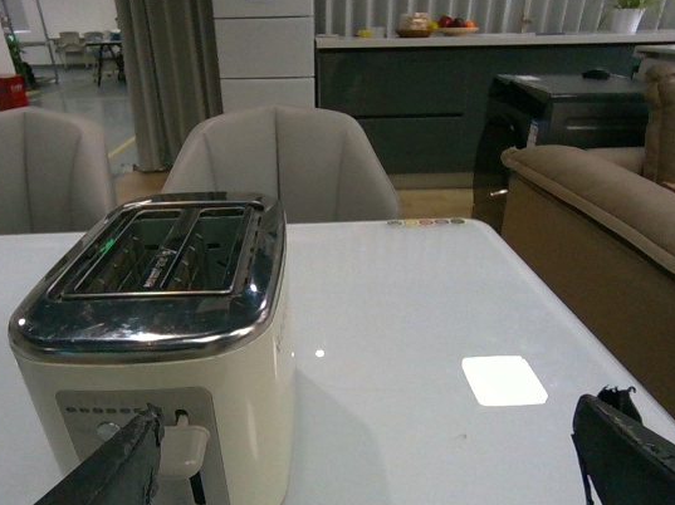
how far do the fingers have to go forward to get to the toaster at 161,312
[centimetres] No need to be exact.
15
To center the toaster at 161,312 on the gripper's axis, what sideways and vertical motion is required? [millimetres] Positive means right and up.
-87, -71
